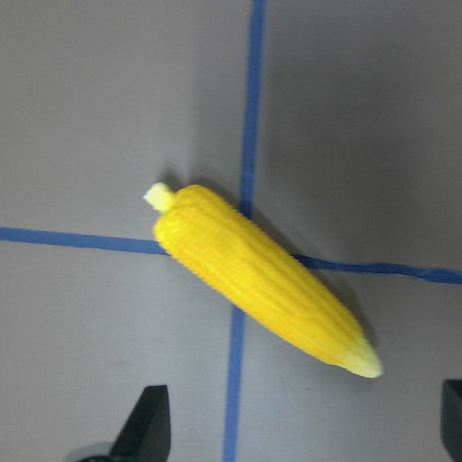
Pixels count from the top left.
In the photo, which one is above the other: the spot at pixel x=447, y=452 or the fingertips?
The fingertips.

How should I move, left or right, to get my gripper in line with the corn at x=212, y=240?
Left.

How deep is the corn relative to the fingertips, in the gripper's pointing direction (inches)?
4.9 in.

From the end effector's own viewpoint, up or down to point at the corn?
Up.

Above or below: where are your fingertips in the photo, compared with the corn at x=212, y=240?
Below.

